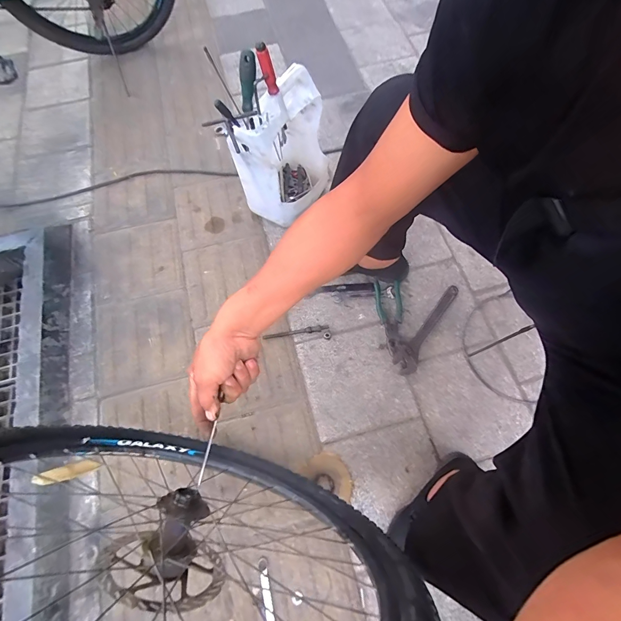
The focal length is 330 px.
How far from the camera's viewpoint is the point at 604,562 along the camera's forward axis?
0.725 ft

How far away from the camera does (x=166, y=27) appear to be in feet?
4.314

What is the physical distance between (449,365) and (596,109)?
0.716 metres

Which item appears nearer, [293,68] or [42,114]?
[293,68]

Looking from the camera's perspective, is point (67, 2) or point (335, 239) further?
point (67, 2)

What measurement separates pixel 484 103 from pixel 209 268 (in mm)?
816

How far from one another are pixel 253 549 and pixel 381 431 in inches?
14.35

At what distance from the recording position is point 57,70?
1.223 meters

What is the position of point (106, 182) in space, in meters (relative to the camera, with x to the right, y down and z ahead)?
(-0.645, -0.403, 1.054)

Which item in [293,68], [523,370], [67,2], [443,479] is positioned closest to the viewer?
[443,479]

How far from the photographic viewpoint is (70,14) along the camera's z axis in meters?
1.178

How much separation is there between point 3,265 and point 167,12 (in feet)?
3.724

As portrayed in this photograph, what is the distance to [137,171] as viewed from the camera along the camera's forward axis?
1.072m

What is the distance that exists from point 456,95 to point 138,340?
2.851ft

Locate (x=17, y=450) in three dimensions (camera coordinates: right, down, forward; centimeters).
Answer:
(-42.6, 20.4, 48.5)

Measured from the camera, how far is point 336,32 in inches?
52.92

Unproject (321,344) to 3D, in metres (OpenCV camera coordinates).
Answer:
(0.028, 0.088, 0.856)

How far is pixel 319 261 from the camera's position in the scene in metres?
0.435

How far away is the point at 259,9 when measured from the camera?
4.563 ft

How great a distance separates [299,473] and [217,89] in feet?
4.532

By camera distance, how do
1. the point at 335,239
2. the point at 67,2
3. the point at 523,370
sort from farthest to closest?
1. the point at 67,2
2. the point at 523,370
3. the point at 335,239

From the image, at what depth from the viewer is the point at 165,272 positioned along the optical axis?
95.1 cm

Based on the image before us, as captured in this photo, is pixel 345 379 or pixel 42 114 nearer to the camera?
pixel 345 379
